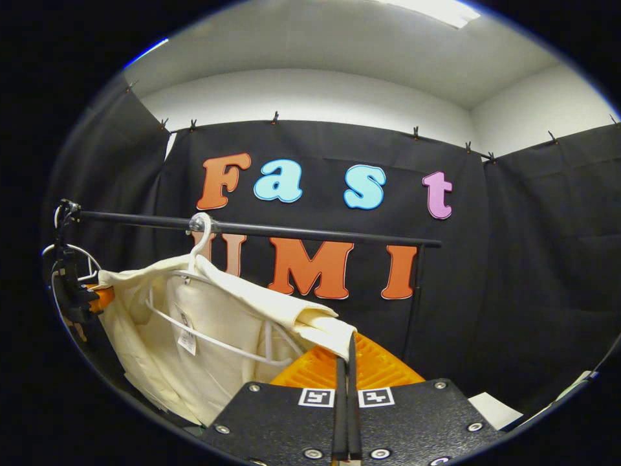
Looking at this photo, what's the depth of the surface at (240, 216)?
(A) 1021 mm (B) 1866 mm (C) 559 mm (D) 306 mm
A
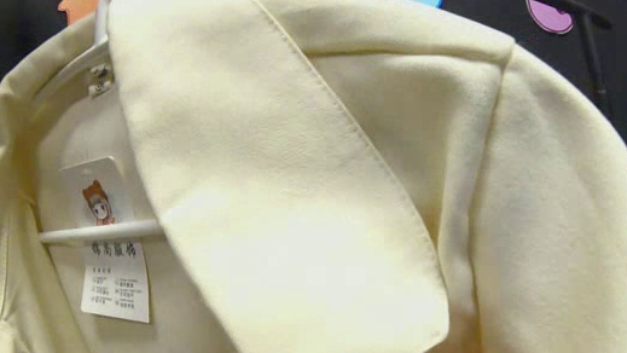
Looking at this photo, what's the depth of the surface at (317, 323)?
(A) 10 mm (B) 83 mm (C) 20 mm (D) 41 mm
B
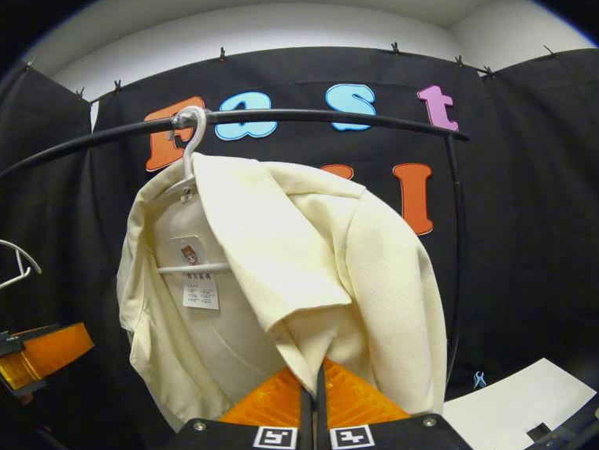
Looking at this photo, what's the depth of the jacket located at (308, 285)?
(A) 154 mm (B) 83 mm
A
